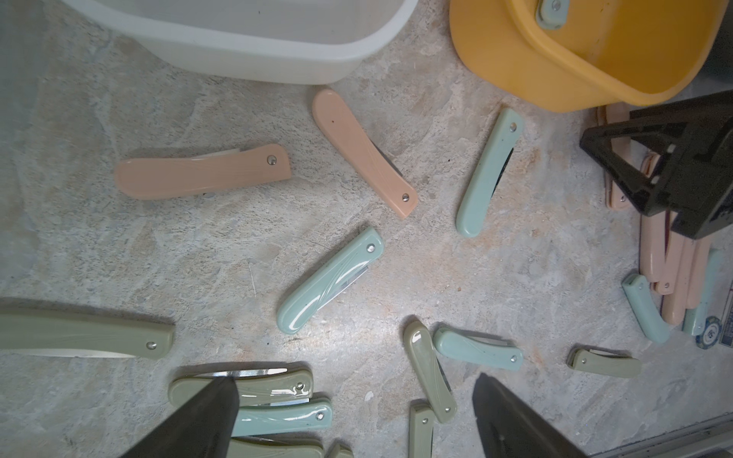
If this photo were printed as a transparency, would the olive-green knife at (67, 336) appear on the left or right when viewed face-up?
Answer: left
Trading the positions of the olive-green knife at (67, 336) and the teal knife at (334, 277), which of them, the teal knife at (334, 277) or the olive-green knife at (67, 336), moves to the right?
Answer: the olive-green knife
